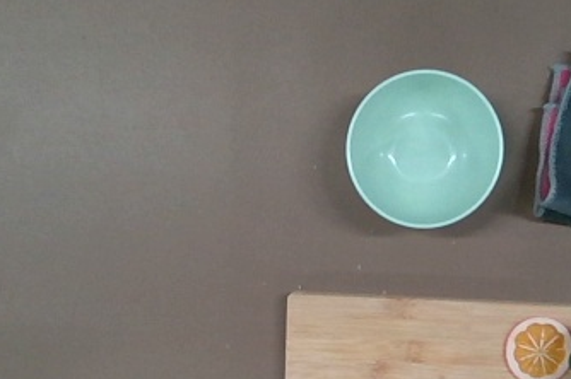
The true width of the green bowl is 124 mm.
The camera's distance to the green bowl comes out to 545 mm.
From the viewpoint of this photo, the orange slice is 556 mm away.
